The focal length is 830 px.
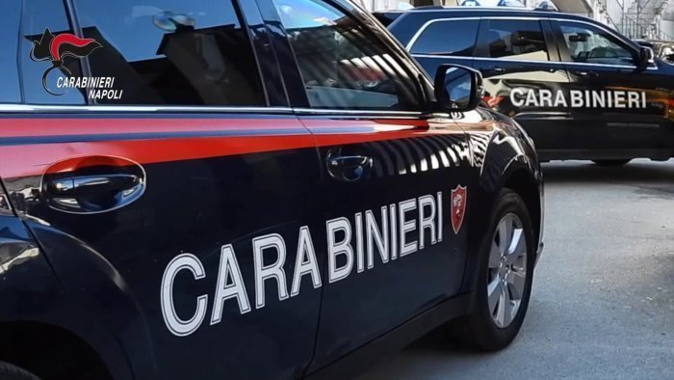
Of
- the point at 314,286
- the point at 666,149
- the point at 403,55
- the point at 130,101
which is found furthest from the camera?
the point at 666,149

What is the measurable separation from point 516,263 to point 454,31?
17.6ft

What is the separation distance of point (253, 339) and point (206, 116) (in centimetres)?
66

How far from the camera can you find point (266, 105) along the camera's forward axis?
105 inches

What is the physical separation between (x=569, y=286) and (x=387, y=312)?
268 centimetres

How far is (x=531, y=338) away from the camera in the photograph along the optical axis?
450 centimetres

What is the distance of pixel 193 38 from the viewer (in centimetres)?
254

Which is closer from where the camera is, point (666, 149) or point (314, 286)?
point (314, 286)

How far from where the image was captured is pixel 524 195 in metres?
4.52

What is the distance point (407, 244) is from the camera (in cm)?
325

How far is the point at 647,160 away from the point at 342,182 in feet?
34.7

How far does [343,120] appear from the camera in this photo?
2.99 m

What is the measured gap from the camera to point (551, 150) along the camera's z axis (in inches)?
371

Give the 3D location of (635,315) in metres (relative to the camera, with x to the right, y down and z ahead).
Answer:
(1.74, 0.73, 4.85)

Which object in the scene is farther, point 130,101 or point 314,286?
point 314,286

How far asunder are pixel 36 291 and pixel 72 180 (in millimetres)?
272

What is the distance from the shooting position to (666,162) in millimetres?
11844

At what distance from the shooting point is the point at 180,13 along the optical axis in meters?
2.53

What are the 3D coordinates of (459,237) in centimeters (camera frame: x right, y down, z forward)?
(55, 21, 370)

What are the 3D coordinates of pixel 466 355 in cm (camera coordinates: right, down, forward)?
(66, 84, 421)

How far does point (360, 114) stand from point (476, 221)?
3.20 ft

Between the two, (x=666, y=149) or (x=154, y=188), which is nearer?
(x=154, y=188)

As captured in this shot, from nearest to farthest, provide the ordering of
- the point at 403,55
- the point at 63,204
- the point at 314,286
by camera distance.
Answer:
the point at 63,204 < the point at 314,286 < the point at 403,55
